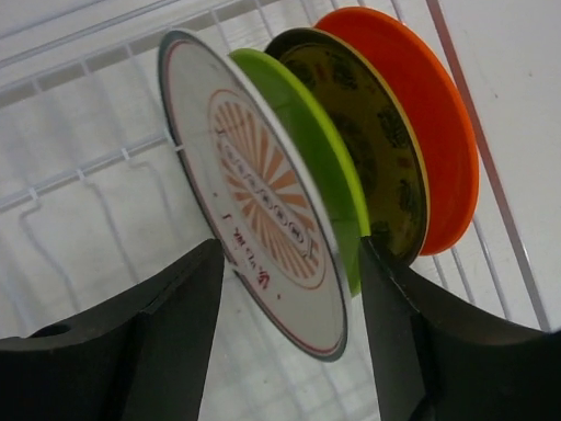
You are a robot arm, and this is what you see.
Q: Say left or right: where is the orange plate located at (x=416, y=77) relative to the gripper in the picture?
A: right
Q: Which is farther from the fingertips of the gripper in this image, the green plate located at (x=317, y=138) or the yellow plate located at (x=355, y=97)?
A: yellow plate
